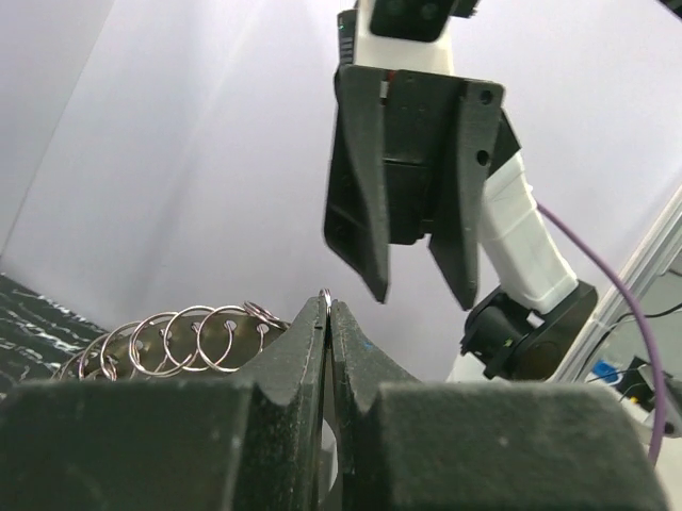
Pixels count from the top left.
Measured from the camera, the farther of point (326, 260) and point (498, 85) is point (326, 260).
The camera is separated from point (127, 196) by 76.5 centimeters.
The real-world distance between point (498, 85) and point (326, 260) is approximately 55.1 centimeters.
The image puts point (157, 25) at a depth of 71.4 centimeters.
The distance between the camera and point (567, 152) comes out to 70.8 centimeters.
